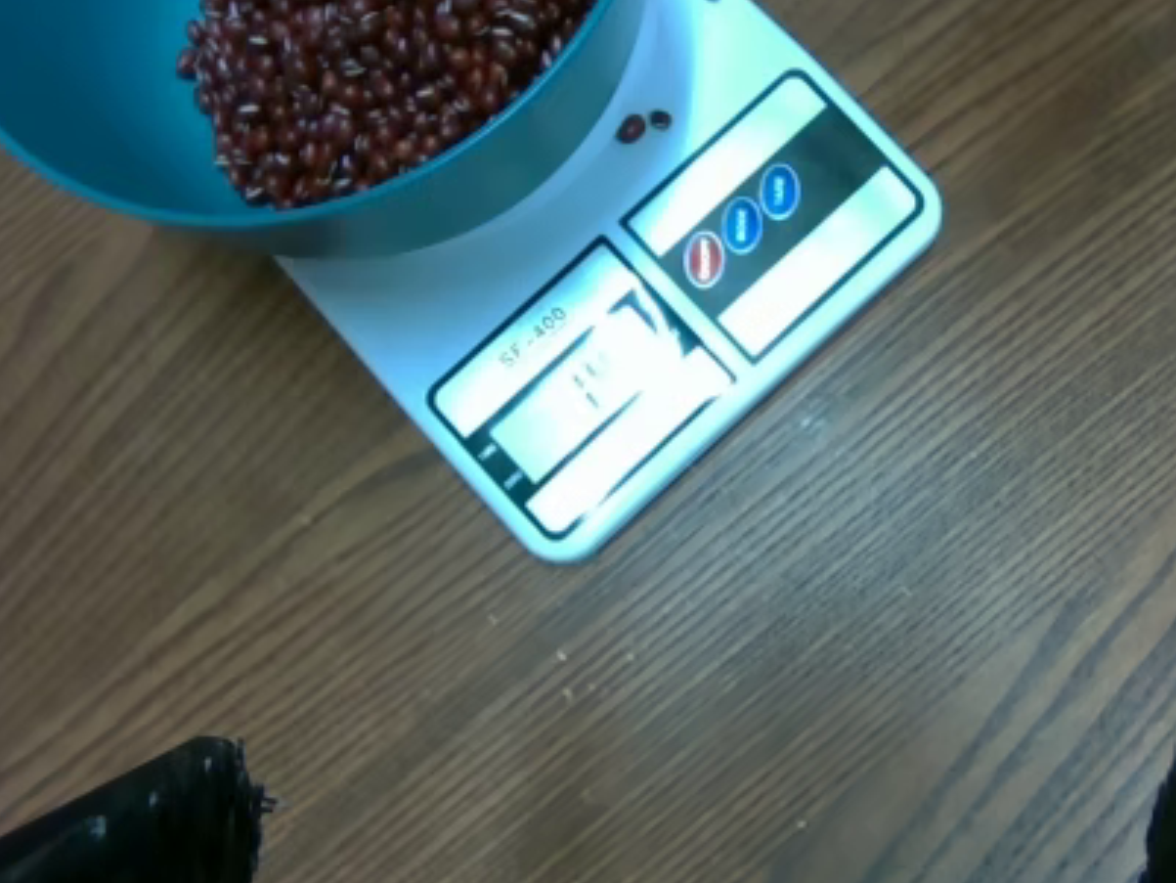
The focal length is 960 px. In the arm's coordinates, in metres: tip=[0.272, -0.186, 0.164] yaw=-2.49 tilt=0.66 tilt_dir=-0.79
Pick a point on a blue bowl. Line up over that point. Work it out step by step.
Blue bowl: at (60, 4)
Spot straight below the gripper: (773, 703)
Gap right in the picture ≈ -0.173 m
Gap up in the picture ≈ 0.169 m
Picture right, in the arm's axes = (cos(yaw), sin(yaw)) = (cos(-2.49), sin(-2.49)) = (-0.795, -0.606)
Picture up, in the arm's axes = (-sin(yaw), cos(yaw)) = (0.606, -0.795)
Move = gap right × picture right + gap up × picture up = -0.173 × (-0.795, -0.606) + 0.169 × (0.606, -0.795) = (0.240, -0.030) m
Target = tip + move = (0.272, -0.186) + (0.240, -0.030) = (0.512, -0.216) m
Distance to move = √(0.240² + (-0.030)²) = 0.242 m
Lined up to begin with (within 0.02 m)? 0.242 ≥ 0.02, so no
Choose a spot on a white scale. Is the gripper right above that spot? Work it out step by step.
White scale: at (582, 335)
Spot straight below the gripper: (773, 703)
Gap right in the picture ≈ -0.052 m
Gap up in the picture ≈ 0.099 m
Picture right, in the arm's axes = (cos(yaw), sin(yaw)) = (cos(-2.49), sin(-2.49)) = (-0.795, -0.606)
Picture up, in the arm's axes = (-sin(yaw), cos(yaw)) = (0.606, -0.795)
Move = gap right × picture right + gap up × picture up = -0.052 × (-0.795, -0.606) + 0.099 × (0.606, -0.795) = (0.101, -0.047) m
Target = tip + move = (0.272, -0.186) + (0.101, -0.047) = (0.373, -0.233) m
Distance to move = √(0.101² + (-0.047)²) = 0.111 m
Lined up (within 0.02 m)? 0.111 ≥ 0.02, so no
